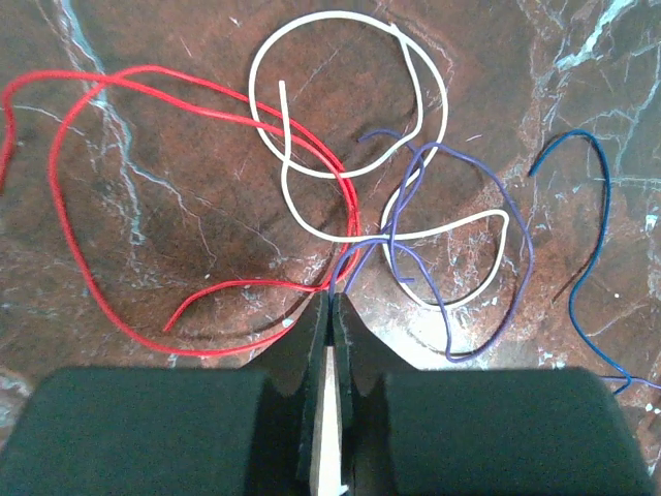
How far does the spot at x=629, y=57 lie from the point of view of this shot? 0.23 m
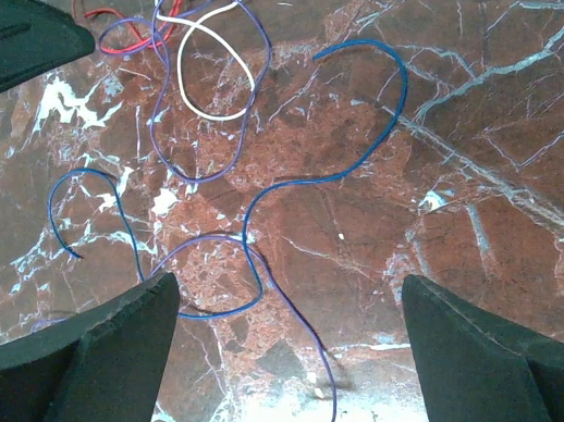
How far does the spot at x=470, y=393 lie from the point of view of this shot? 0.09 m
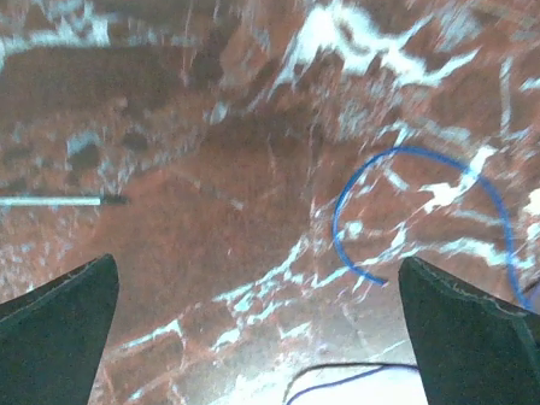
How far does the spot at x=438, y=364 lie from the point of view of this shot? 0.12 m
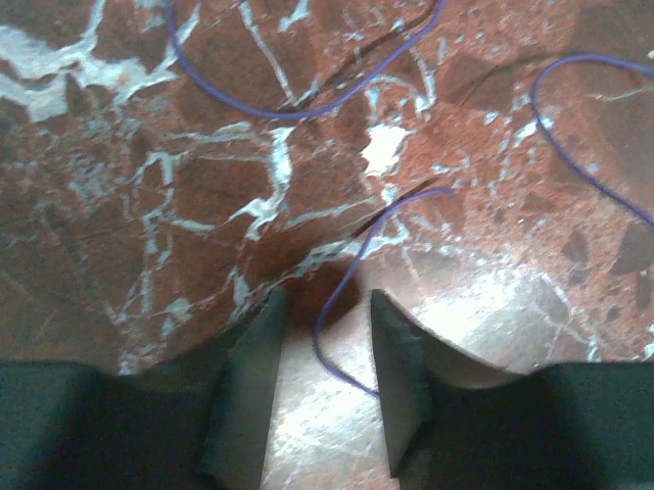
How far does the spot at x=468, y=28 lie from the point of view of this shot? 0.15 m
